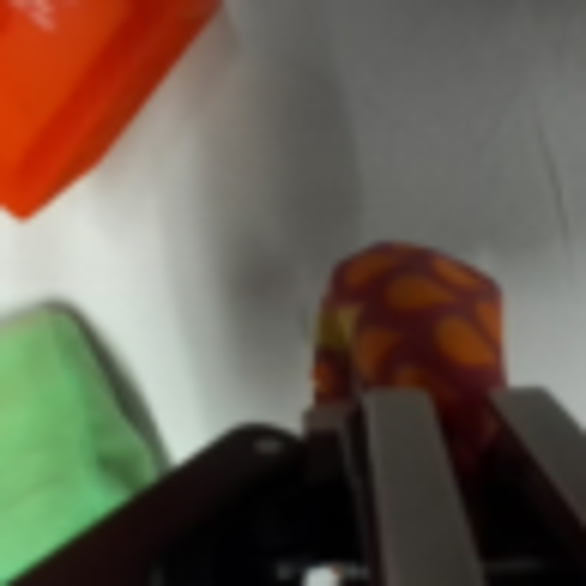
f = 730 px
The red ball at 401,323 lies at roughly 0.137 m from the camera.
The depth gap between pixel 317,558 and the farther pixel 534,172 is 0.069 m.
When pixel 190,111 and pixel 99,576 are compared by distance to the camera, the closer is pixel 99,576.
